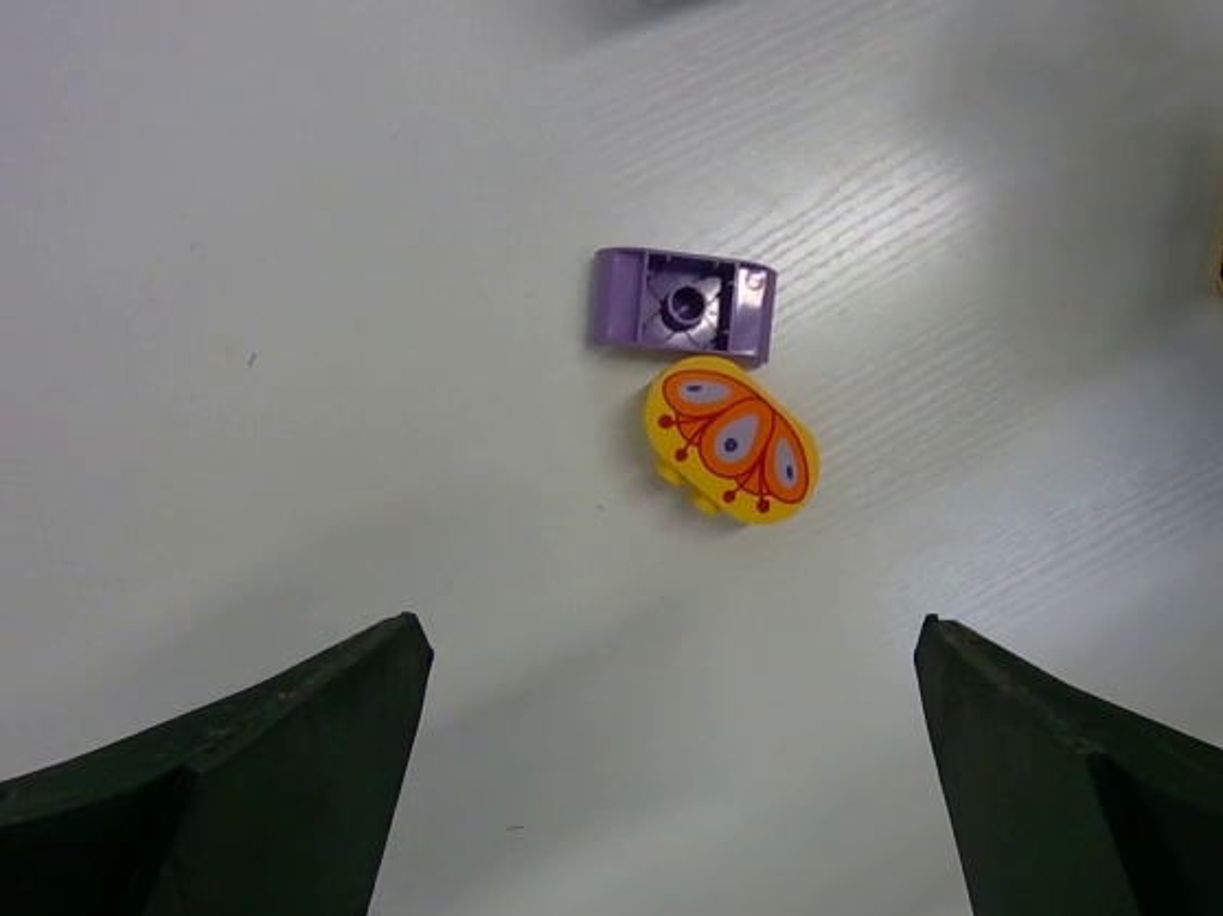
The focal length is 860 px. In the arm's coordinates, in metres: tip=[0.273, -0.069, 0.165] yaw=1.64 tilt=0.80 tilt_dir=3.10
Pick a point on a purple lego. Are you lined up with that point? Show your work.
Purple lego: at (667, 301)
Going straight down, the gripper lands at: (637, 543)
Offset right in the image ≈ 0.011 m
Offset up in the image ≈ 0.082 m
Image right, in the arm's axes = (cos(yaw), sin(yaw)) = (cos(1.64), sin(1.64)) = (-0.069, 0.998)
Image up, in the arm's axes = (-sin(yaw), cos(yaw)) = (-0.998, -0.069)
Move = offset right * image right + offset up * image up = 0.011 * (-0.069, 0.998) + 0.082 * (-0.998, -0.069) = (-0.083, 0.005) m
New position = tip + move = (0.273, -0.069) + (-0.083, 0.005) = (0.190, -0.064) m
Length of the move = sqrt((-0.083)^2 + 0.005^2) = 0.083 m
Lined up (within 0.02 m)? 0.083 >= 0.02, so no
